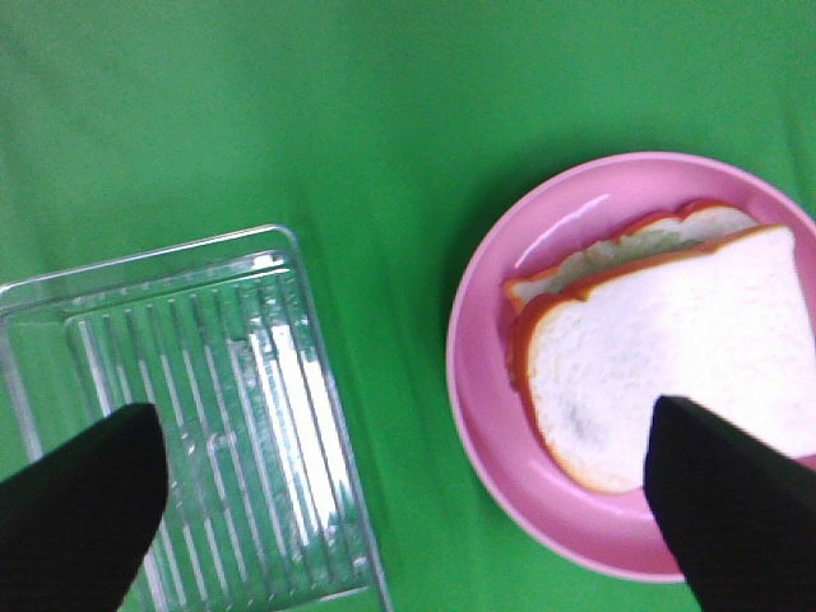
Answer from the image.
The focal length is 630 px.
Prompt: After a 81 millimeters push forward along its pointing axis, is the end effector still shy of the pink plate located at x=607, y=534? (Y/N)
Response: Y.

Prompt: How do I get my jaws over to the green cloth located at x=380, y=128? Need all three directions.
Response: 10 millimeters left, then 29 millimeters up, then 233 millimeters forward.

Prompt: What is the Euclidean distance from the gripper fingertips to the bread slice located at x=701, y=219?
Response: 248 millimeters.

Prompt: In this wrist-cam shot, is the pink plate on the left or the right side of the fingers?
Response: Right.

